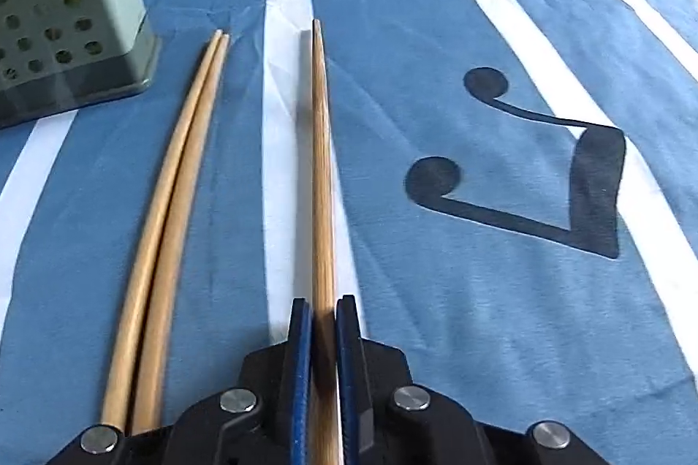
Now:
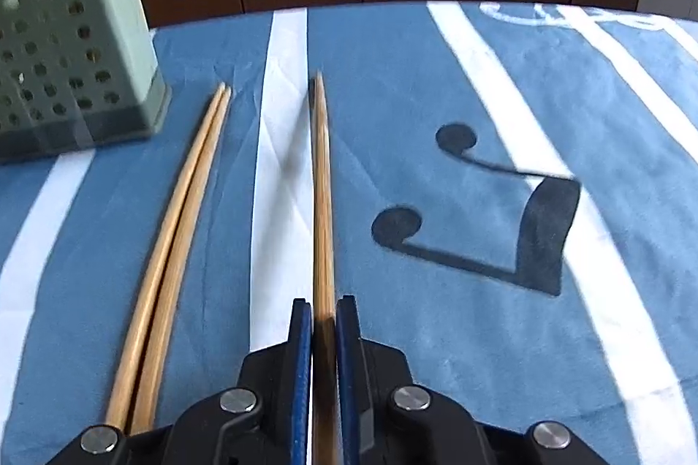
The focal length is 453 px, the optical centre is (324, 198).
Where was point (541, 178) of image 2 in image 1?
[584, 126]
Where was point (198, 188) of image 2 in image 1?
[196, 144]
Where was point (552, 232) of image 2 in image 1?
[604, 185]
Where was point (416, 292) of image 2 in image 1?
[463, 257]
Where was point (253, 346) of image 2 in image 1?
[274, 329]
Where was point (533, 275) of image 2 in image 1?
[588, 234]
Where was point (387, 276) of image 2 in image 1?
[428, 238]
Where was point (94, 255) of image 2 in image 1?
[78, 228]
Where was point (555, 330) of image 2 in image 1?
[619, 297]
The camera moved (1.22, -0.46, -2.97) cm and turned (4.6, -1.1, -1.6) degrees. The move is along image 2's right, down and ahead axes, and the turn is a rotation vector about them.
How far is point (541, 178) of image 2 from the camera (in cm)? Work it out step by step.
Same point in image 1: (584, 126)
Lens distortion: too large to triangulate
Estimated depth ≈ 20.8 cm
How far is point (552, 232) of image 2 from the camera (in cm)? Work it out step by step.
Same point in image 1: (604, 185)
Lens distortion: too large to triangulate
Estimated depth ≈ 18.3 cm
